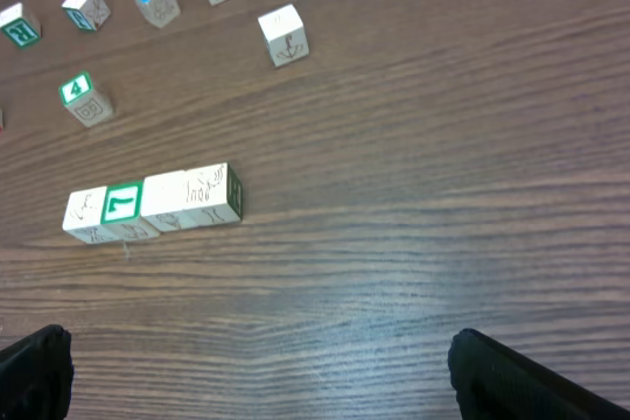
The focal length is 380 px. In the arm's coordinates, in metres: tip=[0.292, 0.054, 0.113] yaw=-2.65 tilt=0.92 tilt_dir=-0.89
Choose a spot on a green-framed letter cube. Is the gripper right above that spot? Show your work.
Green-framed letter cube: pixel (88, 104)
Where the gripper would land: (325, 374)
Error right in the image ≈ -0.190 m
Error up in the image ≈ 0.213 m
Image right, in the arm's axes = (cos(yaw), sin(yaw)) = (cos(-2.65), sin(-2.65)) = (-0.882, -0.472)
Image up, in the arm's axes = (-sin(yaw), cos(yaw)) = (0.472, -0.882)
Move = error right * image right + error up * image up = -0.190 * (-0.882, -0.472) + 0.213 * (0.472, -0.882) = (0.268, -0.098) m
Target = tip + move = (0.292, 0.054) + (0.268, -0.098) = (0.560, -0.044) m
Distance to move = sqrt(0.268^2 + (-0.098)^2) = 0.285 m
Lined up (within 0.02 m)? 0.285 >= 0.02, so no
